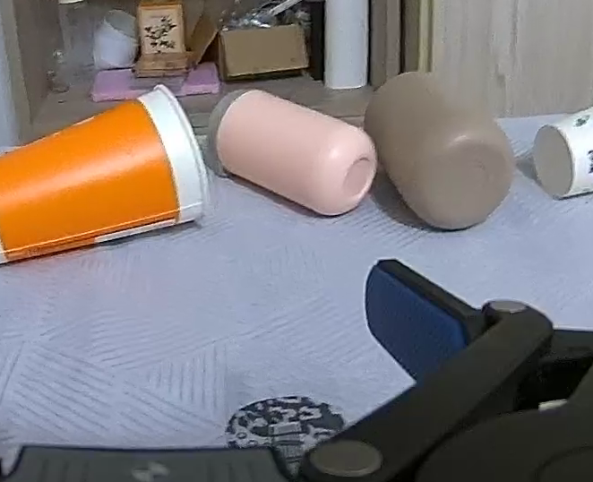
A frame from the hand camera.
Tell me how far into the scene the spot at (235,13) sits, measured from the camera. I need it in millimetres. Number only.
987
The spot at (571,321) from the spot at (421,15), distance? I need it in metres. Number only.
0.52
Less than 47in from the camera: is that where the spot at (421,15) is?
yep
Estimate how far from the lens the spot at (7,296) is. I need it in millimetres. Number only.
357
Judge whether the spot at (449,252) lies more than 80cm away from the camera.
nope
